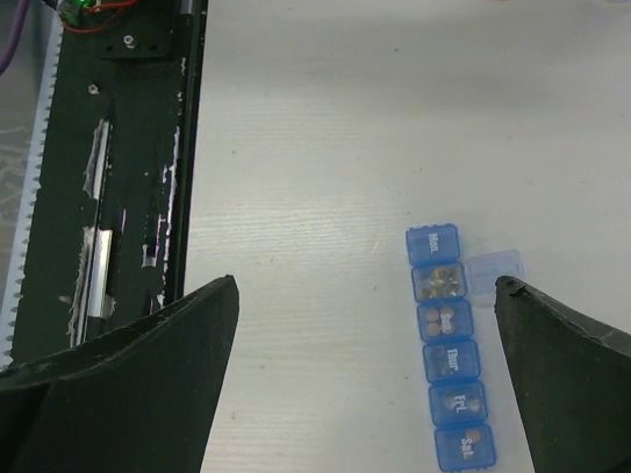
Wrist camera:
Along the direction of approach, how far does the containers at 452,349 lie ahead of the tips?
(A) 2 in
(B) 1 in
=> (A) 2 in
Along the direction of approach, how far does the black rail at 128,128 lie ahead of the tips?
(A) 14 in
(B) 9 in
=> (B) 9 in
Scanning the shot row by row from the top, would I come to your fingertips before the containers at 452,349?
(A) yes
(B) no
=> (A) yes
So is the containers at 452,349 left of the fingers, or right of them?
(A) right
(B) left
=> (A) right
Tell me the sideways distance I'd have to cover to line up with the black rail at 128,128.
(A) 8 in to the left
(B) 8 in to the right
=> (A) 8 in to the left
